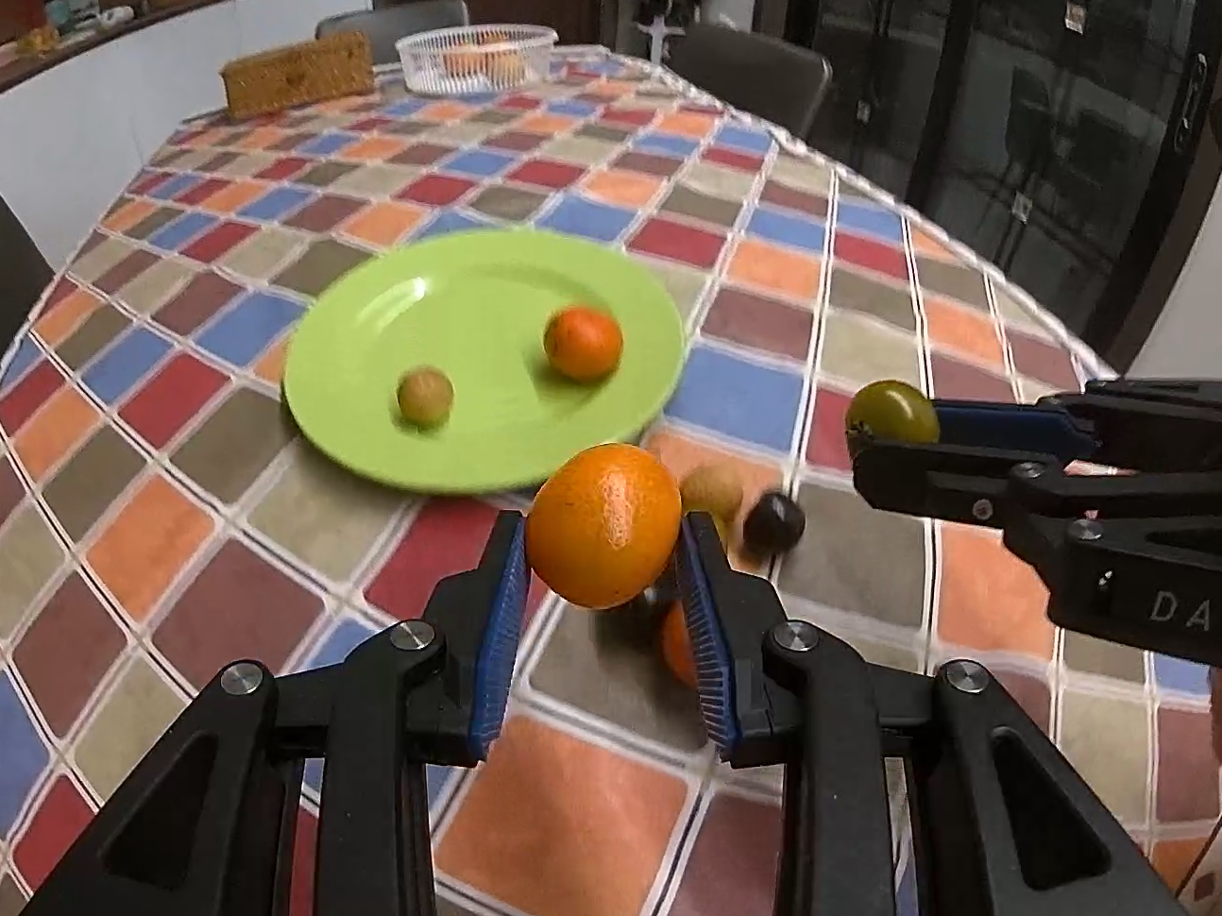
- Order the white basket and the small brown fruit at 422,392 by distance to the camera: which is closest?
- The small brown fruit
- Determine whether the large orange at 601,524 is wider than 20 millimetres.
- Yes
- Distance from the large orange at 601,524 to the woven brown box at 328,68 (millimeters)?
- Approx. 950 millimetres
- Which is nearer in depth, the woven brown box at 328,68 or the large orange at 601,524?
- The large orange
